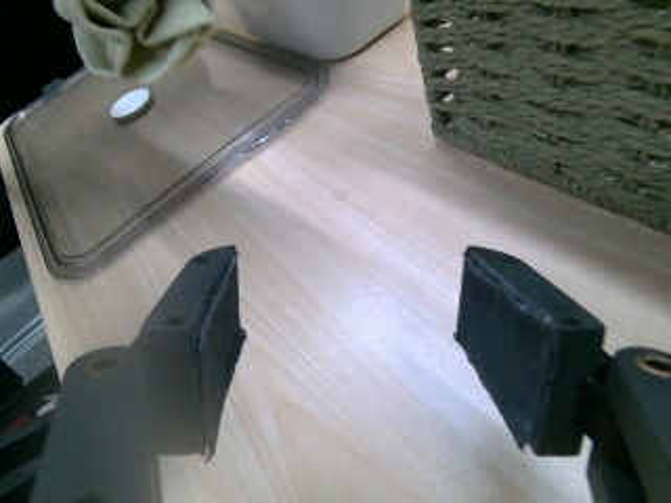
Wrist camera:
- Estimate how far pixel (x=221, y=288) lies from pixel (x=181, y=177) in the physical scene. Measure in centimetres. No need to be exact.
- I'd say 20 centimetres.
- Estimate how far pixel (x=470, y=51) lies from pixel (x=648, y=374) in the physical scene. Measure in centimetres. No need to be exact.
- I'd say 13 centimetres.
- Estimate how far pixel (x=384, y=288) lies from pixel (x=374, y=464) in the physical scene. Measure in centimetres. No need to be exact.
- I'd say 6 centimetres.
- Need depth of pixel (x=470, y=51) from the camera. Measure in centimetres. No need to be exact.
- About 16 centimetres from the camera.
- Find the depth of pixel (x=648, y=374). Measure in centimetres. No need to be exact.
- Around 6 centimetres.
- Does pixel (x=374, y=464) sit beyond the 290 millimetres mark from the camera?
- No.
